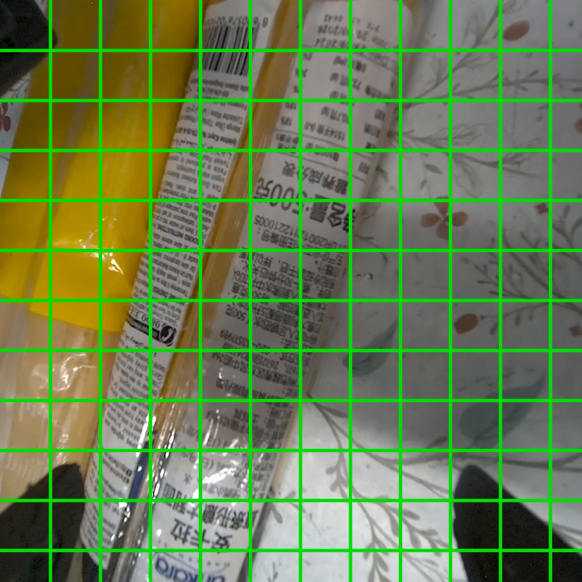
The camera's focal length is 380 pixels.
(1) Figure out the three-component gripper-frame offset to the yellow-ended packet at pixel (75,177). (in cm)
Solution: 7.7 cm to the left, 5.0 cm up, 9.4 cm forward
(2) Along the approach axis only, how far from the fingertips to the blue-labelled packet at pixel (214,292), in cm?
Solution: About 5.6 cm
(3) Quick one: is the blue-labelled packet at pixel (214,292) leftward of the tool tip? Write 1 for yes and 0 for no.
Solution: 1
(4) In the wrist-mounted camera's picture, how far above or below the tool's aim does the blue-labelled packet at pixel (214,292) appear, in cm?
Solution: 2.1 cm up
